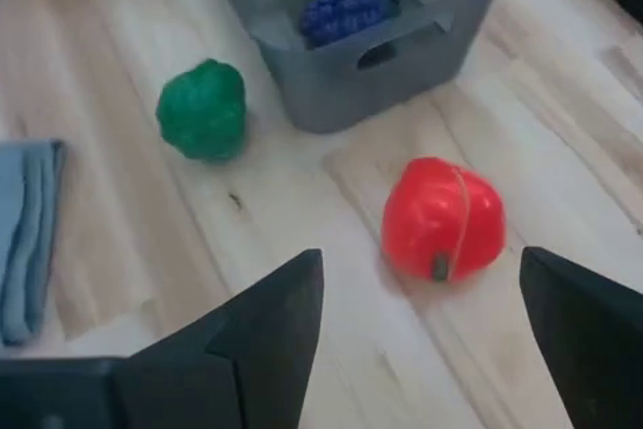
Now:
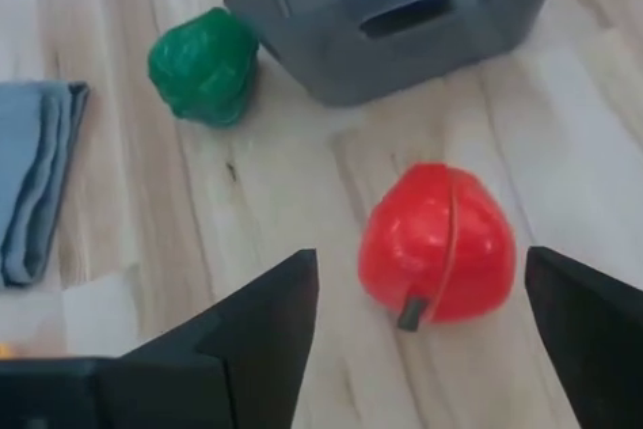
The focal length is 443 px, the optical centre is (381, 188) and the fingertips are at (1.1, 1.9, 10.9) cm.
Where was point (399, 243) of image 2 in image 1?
[420, 214]
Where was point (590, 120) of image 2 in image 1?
[520, 122]
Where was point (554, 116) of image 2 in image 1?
[495, 122]
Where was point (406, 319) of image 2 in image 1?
[436, 273]
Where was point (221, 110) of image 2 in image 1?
[228, 142]
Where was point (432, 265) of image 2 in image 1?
[450, 224]
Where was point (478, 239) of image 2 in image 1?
[479, 199]
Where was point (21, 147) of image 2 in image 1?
[3, 205]
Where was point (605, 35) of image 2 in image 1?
[514, 64]
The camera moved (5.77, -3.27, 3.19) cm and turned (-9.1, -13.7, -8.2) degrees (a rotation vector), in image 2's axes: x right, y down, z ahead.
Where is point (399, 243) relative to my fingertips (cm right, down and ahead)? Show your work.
In image 1: (420, 214)
Lens distortion: small
Without the rotation = (420, 214) rotated by (9.1, 13.7, 8.2) degrees = (532, 156)
Disparity in x = 532 − 399 = 133 px
Pixels from centre = 532 − 381 = 151 px
Depth = (focal length × move right − pixels from centre × move ahead) ÷ disparity = (443 × 5.77 − 151 × 3.19) ÷ 133 = (2556.11 − 481.69) ÷ 133 = 2074.42 ÷ 133 = 15.6 cm
Right of the camera = (x − centre x) × depth ÷ focal length = (399 − 381) × 15.6 ÷ 443 = 0.6 cm
Down from the camera = (y − centre y) × depth ÷ focal length = (243 − 188) × 15.6 ÷ 443 = 1.9 cm
From the fingertips = (right, down, depth) − fingertips = (0.6, 1.9, 15.6) − (1.1, 1.9, 10.9) = (-0.5, 0.0, 4.7) cm
If I closed now, would that point be between the fingertips? no
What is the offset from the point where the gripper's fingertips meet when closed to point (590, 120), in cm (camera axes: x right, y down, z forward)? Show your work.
In image 1: (520, 122)
Lens distortion: small
Without the rotation = (520, 122) rotated by (9.1, 13.7, 8.2) degrees = (672, 68)
Disparity in x = 672 − 590 = 82 px
Pixels from centre = 672 − 381 = 291 px
Depth = (focal length × move right − pixels from centre × move ahead) ÷ disparity = (443 × 5.77 − 291 × 3.19) ÷ 82 = (2556.11 − 928.29) ÷ 82 = 1627.82 ÷ 82 = 19.9 cm
Right of the camera = (x − centre x) × depth ÷ focal length = (590 − 381) × 19.9 ÷ 443 = 9.4 cm
Down from the camera = (y − centre y) × depth ÷ focal length = (120 − 188) × 19.9 ÷ 443 = -3.1 cm
From the fingertips = (right, down, depth) − fingertips = (9.4, -3.1, 19.9) − (1.1, 1.9, 10.9) = (8.3, -5.0, 9.0) cm
If I closed now, would that point be between the fingertips? no
